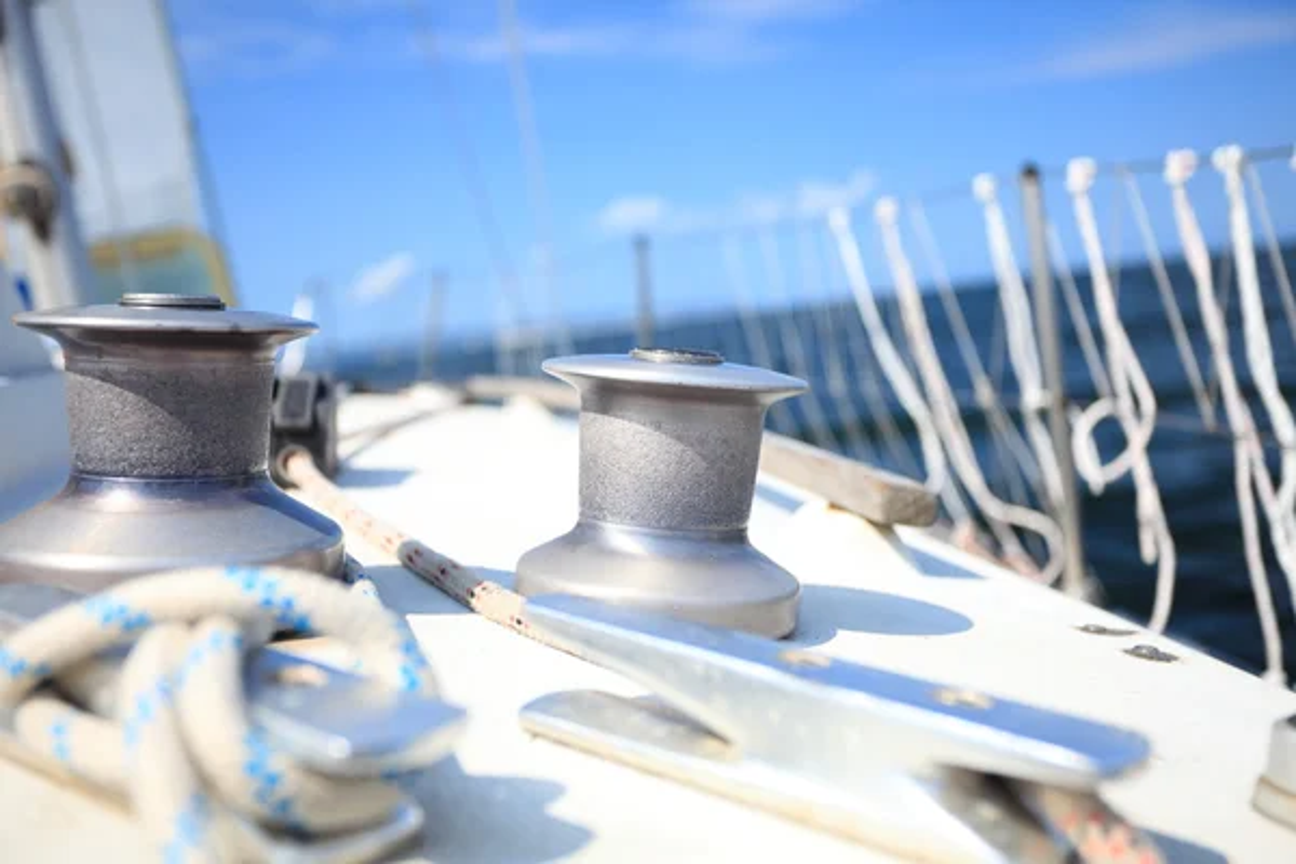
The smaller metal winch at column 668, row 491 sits 0.909 m from the camera.
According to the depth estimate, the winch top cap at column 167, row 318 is 0.817 m from the camera.
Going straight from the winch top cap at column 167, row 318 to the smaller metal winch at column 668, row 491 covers 0.250 m.
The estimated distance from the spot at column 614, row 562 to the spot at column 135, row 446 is 0.228 m.
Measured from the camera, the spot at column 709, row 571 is 0.896 m away.
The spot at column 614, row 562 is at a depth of 0.898 m.
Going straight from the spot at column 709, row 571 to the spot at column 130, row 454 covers 0.272 m.
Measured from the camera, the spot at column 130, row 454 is 0.836 m away.
